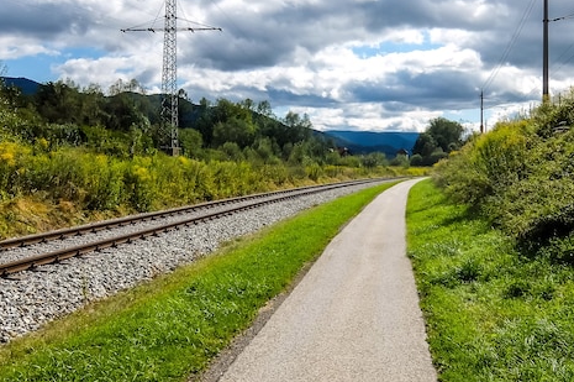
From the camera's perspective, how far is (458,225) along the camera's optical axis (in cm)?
1723

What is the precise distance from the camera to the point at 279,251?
14.8 m

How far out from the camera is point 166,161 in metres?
31.1

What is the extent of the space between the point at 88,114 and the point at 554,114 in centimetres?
7530

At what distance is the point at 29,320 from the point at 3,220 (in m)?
9.98

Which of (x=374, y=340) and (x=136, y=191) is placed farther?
(x=136, y=191)

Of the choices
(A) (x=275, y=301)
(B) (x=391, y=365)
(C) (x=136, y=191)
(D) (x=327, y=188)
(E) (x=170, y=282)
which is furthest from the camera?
(D) (x=327, y=188)

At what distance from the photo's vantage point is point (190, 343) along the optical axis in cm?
752

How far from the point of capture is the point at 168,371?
654 cm

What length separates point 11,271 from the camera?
38.8 ft

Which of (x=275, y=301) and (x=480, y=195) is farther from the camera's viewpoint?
(x=480, y=195)

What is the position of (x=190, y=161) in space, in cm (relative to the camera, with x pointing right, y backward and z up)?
(-612, -3450, 191)

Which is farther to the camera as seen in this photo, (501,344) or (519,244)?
(519,244)

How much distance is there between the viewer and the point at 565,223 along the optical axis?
9691 mm

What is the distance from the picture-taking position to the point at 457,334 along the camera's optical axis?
740 centimetres

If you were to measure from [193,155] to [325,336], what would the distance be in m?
52.0

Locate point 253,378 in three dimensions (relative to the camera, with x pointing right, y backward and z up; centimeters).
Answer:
(-37, -628, -215)

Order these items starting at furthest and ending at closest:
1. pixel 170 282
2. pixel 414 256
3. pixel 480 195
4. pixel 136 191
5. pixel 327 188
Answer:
1. pixel 327 188
2. pixel 136 191
3. pixel 480 195
4. pixel 414 256
5. pixel 170 282

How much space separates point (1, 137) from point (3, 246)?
945 cm

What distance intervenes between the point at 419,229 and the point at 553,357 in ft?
44.0

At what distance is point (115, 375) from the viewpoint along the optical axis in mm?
6341

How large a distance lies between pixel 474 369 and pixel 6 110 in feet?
78.2

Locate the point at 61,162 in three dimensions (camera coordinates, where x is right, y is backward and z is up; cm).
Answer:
(-920, -2246, 118)
